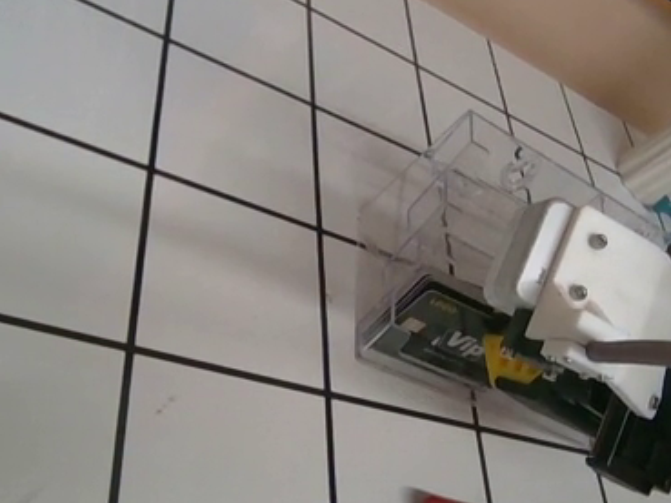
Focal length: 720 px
Q: the depth at point (102, 6), in m?
A: 0.400 metres
Q: What's the range from the camera to point (197, 449), in m?
A: 0.293 metres
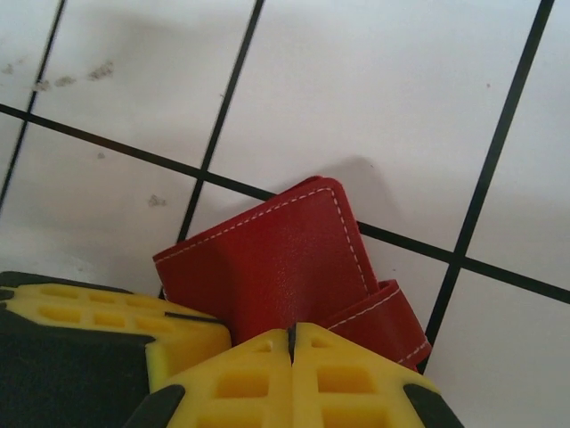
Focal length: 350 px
Q: the depth at point (240, 75), in m?
A: 0.141 metres
Q: What's the range from the camera to point (426, 374), in m?
A: 0.117 metres
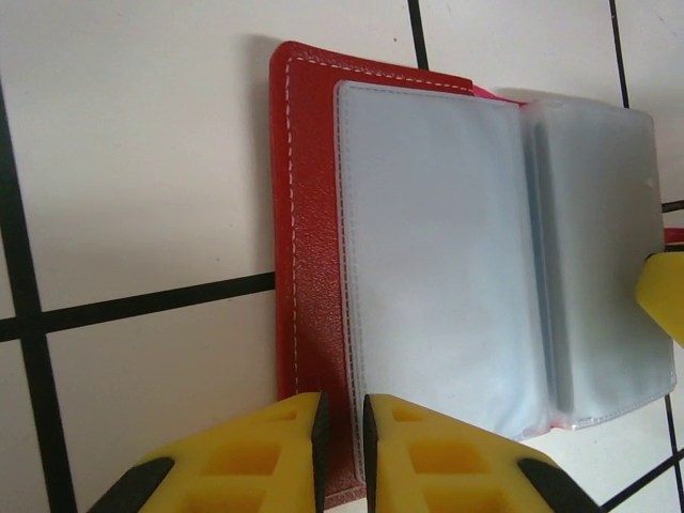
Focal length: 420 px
Q: the depth at point (377, 339), in m?
A: 0.100 metres
Q: What's the range from the camera to point (155, 254), in m?
A: 0.085 metres
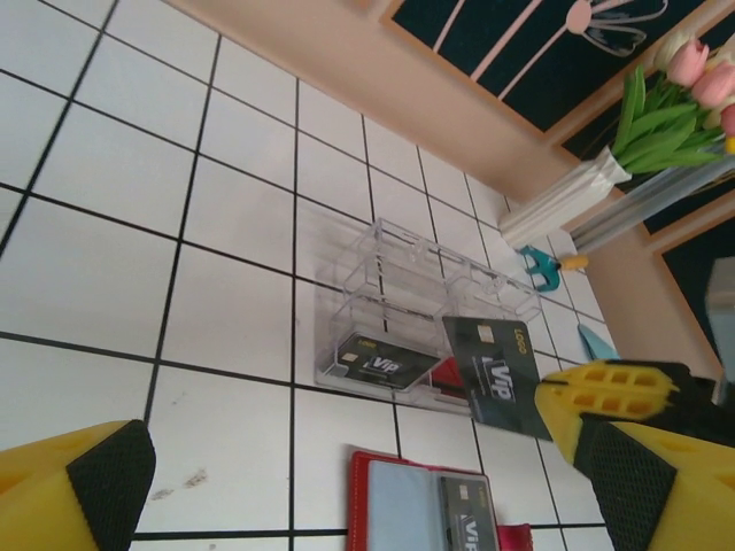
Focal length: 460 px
Q: the depth at point (582, 398), in m?
A: 0.232 metres
Q: What's the range from the camera to point (518, 395), in m?
A: 0.262 metres
